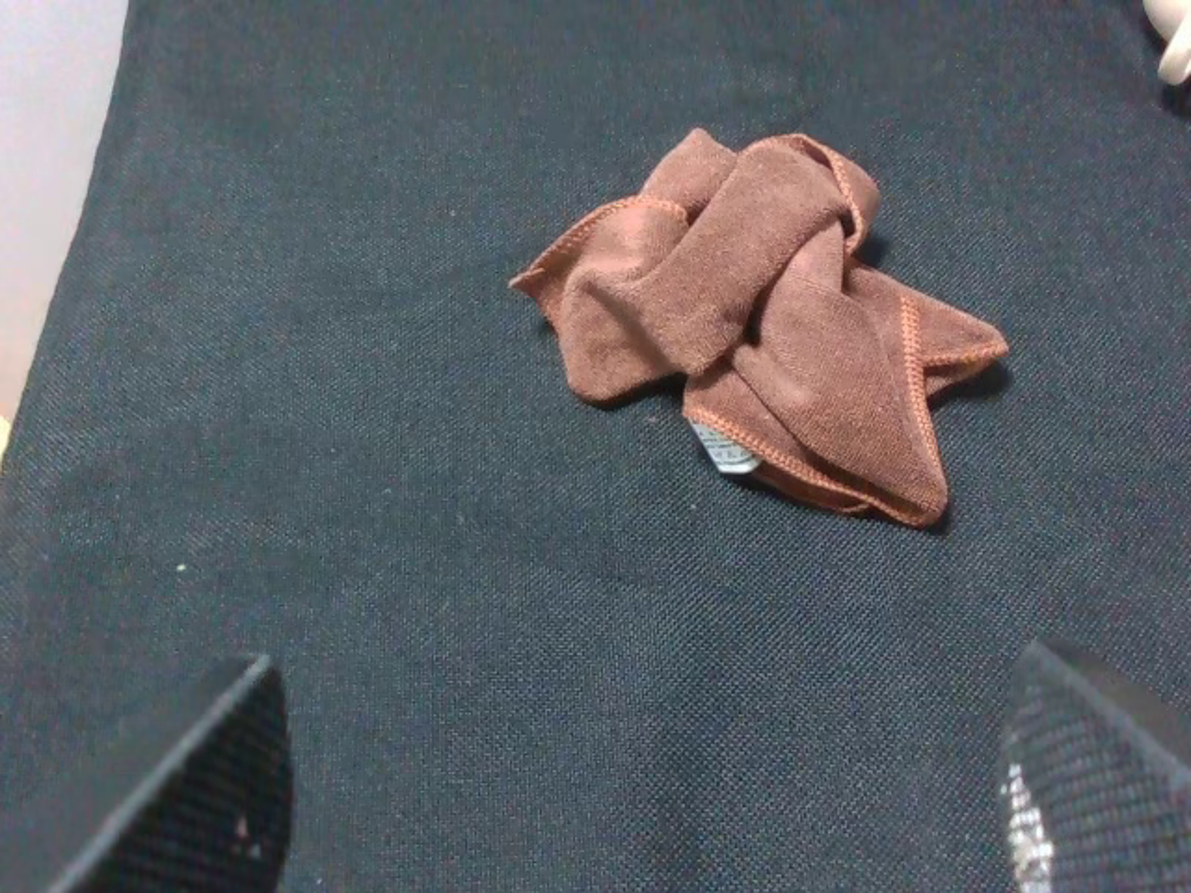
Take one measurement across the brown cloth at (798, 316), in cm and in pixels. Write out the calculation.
Actual size: about 14.3 cm
Edges: (587, 217), (945, 386)
Apparent size = sqrt((945 - 587)^2 + (386 - 217)^2) = 396 px
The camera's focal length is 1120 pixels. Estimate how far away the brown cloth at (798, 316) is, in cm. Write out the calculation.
Depth = focal length * actual size / apparent size = 1120 * 14.3 / 396 = 40.4 cm
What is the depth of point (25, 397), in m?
0.418
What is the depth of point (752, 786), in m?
0.346
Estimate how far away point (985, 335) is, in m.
0.405
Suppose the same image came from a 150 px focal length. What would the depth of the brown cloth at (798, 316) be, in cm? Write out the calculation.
Depth = focal length * actual size / apparent size = 150 * 14.3 / 396 = 5.4 cm
